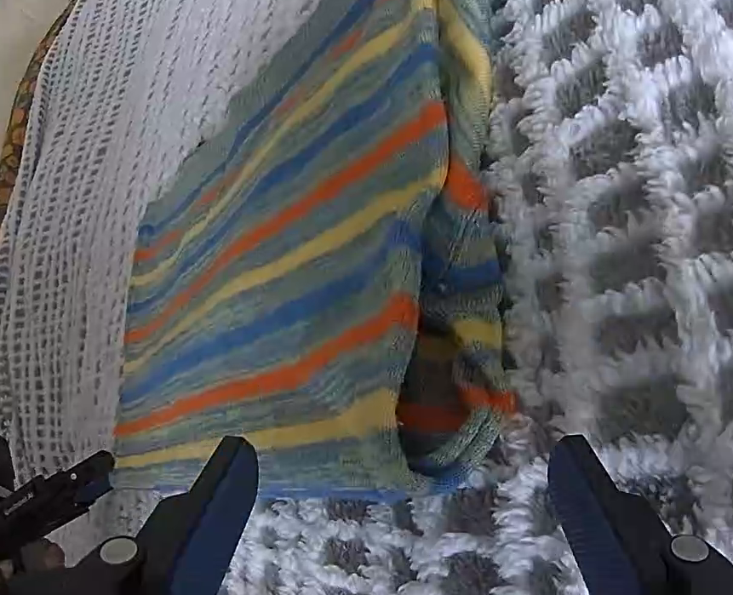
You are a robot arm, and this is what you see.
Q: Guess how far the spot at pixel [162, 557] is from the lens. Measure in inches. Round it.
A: about 3 inches
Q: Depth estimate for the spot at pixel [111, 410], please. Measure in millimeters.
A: about 514 millimeters
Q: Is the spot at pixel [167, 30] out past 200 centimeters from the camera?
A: no
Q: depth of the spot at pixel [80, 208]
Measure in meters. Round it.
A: about 0.76 meters
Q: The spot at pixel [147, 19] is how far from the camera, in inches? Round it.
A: about 34 inches
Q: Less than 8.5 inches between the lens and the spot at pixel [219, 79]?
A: no
